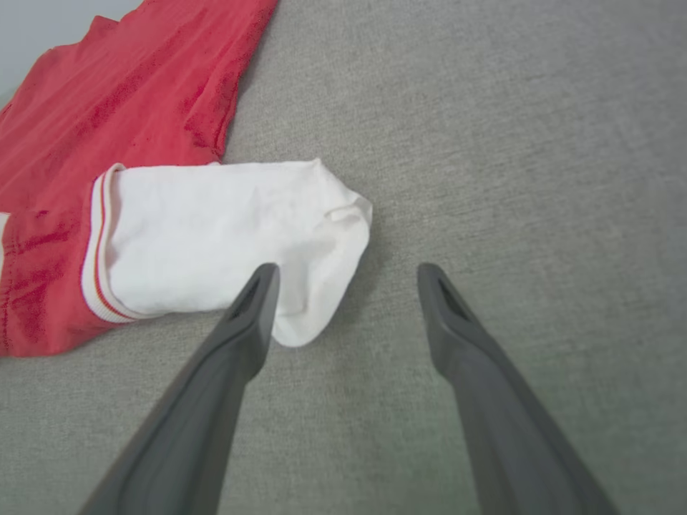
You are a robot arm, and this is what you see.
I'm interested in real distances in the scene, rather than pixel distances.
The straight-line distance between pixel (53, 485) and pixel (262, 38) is 0.267m.
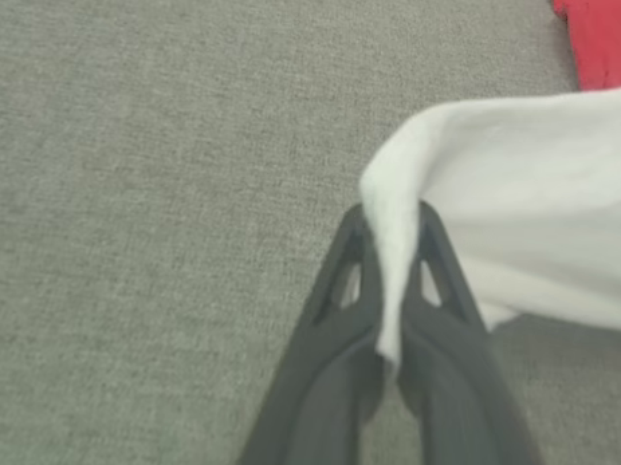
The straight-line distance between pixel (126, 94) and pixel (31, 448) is 0.111m.
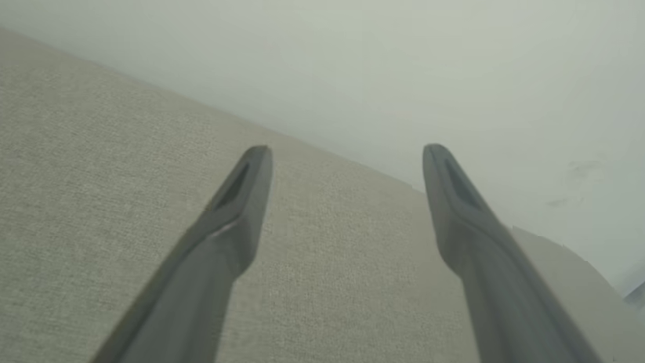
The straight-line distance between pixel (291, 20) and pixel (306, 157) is 0.233m.
